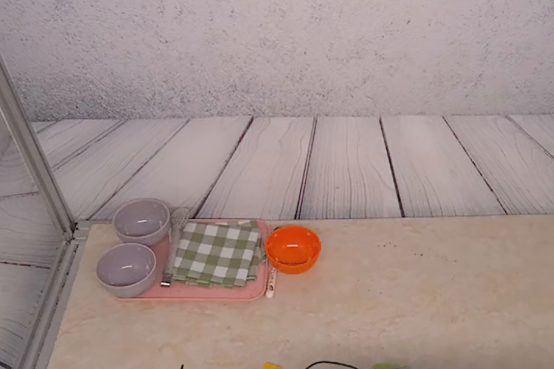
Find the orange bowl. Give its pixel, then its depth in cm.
(291, 250), 113.2 cm
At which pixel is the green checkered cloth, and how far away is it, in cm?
(228, 253), 116.6 cm
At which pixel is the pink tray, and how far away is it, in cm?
(165, 288), 111.6 cm
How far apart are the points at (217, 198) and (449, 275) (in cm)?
51.4
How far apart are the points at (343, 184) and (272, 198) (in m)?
0.157
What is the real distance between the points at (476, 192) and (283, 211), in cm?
41.8
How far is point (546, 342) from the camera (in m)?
1.035
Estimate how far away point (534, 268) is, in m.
1.164
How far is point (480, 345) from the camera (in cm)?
103.8
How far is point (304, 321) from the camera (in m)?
1.074
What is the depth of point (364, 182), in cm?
119.7
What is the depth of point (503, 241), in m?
1.212
